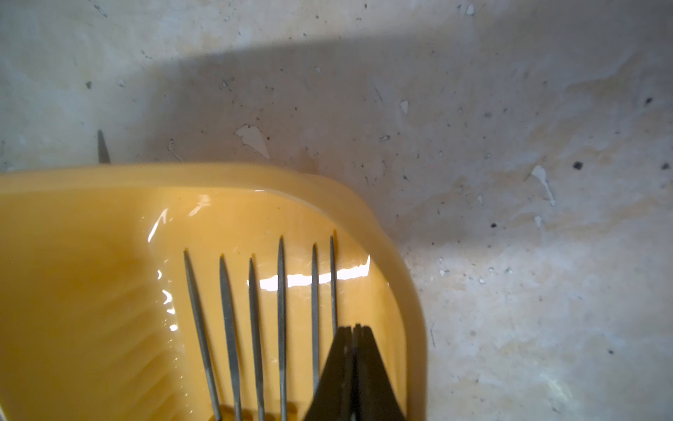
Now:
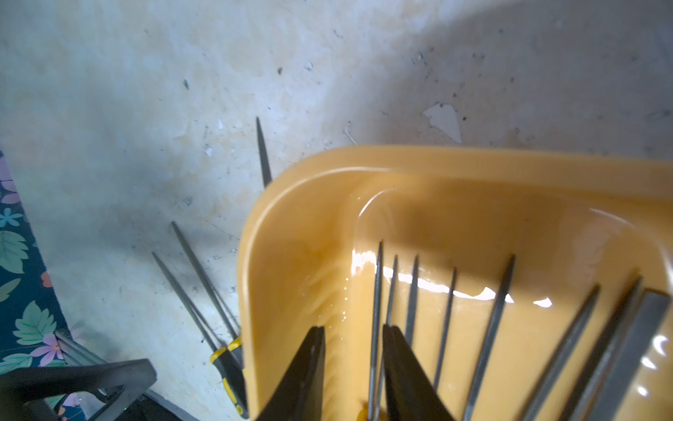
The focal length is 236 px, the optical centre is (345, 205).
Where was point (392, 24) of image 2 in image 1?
[196, 53]
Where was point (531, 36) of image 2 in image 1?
[302, 75]
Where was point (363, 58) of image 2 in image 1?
[175, 81]
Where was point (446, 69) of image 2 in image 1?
[246, 96]
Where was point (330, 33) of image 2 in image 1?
[138, 53]
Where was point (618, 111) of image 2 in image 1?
[364, 134]
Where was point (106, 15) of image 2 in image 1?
out of view
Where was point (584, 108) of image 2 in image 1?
[344, 131]
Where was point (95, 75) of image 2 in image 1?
out of view
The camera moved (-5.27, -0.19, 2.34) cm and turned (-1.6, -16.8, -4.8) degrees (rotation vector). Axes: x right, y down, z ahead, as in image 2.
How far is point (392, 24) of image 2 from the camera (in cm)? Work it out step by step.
Same point in image 1: (196, 53)
Lens distortion: small, but non-square pixels can throw off triangulation
Estimated depth ≈ 10.7 cm
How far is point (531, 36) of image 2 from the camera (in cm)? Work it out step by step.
Same point in image 1: (302, 75)
Lens distortion: small, but non-square pixels can throw off triangulation
Estimated depth ≈ 8.9 cm
